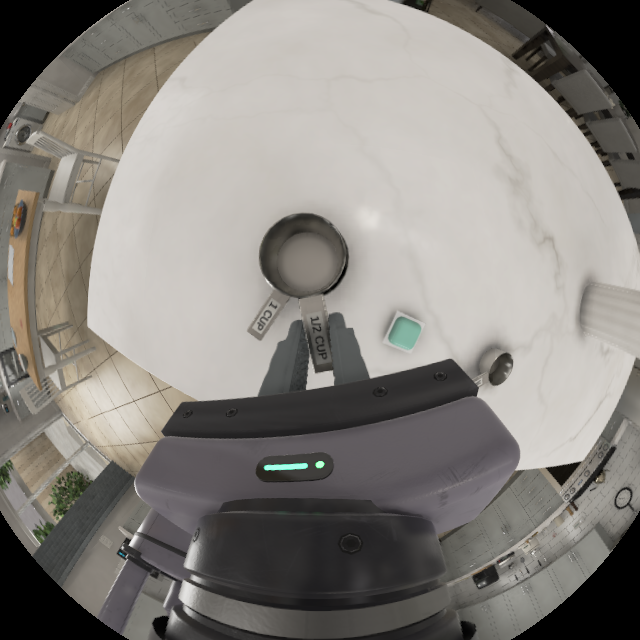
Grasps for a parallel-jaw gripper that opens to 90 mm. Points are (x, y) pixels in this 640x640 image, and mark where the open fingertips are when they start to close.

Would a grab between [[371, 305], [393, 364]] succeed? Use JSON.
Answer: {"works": false, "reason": "slips"}

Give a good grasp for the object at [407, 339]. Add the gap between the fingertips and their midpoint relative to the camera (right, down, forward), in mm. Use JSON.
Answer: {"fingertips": [[381, 323], [421, 337]], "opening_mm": 60, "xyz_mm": [106, 13, 275]}

